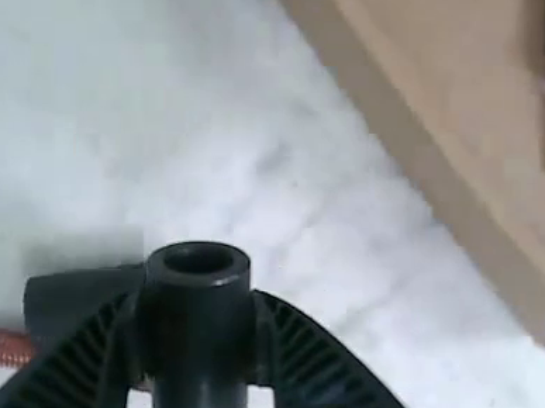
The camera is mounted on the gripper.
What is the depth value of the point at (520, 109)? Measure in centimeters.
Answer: Approximately 18 centimeters
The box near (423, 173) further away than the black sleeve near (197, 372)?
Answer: Yep
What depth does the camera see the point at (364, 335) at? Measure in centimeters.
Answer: Approximately 18 centimeters
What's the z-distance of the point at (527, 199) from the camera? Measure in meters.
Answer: Approximately 0.18 meters
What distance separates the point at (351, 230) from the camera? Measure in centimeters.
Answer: Approximately 18 centimeters
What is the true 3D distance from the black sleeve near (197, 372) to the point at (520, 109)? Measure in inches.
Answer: Approximately 5 inches
